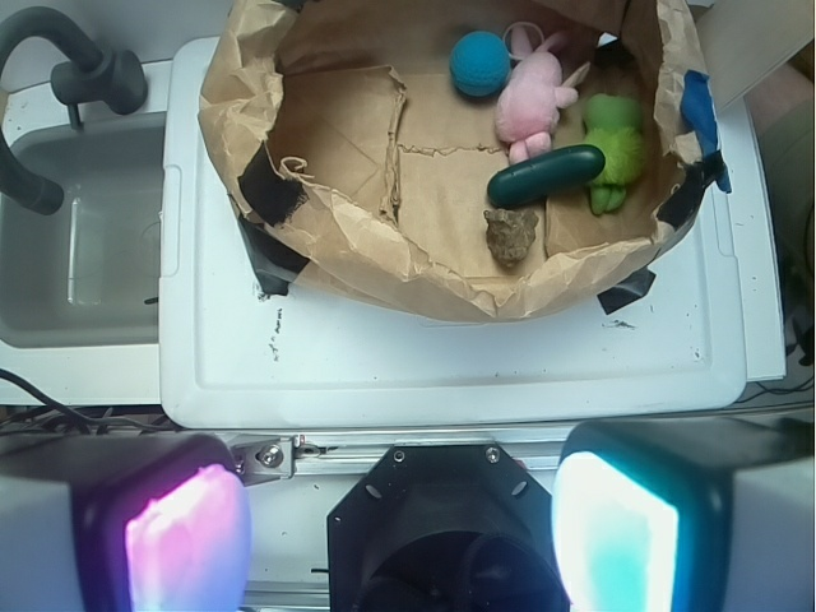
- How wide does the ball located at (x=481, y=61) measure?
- approx. 4.0 cm
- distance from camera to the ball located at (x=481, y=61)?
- approx. 26.5 cm
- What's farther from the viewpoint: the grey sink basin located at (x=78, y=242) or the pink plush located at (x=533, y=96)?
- the grey sink basin
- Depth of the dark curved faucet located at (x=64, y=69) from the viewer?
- approx. 28.3 cm
